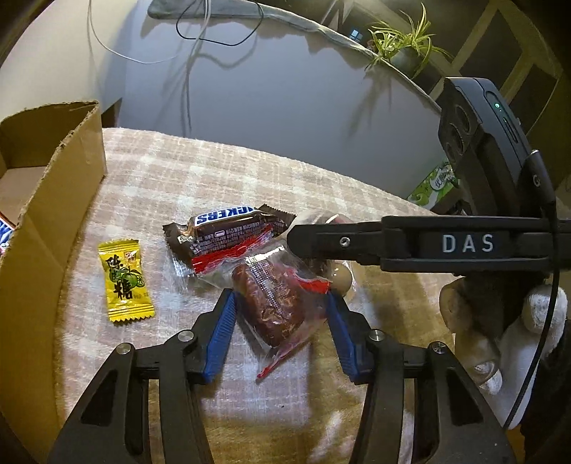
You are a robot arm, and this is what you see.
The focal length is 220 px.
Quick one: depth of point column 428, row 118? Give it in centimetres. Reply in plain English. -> The z-distance from the camera to point column 428, row 118 is 55.0 cm.
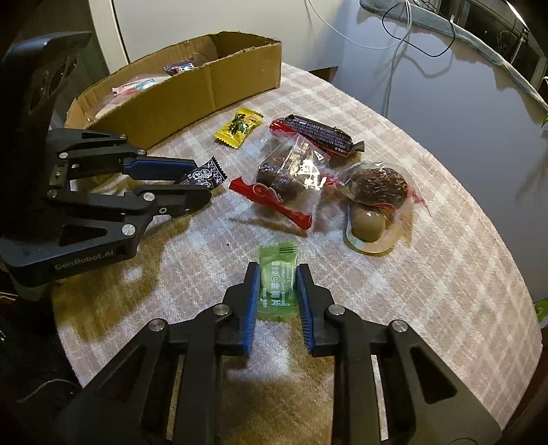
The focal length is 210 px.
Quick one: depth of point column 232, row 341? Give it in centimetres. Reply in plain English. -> The z-distance from the camera to point column 232, row 341 is 6.5 cm.
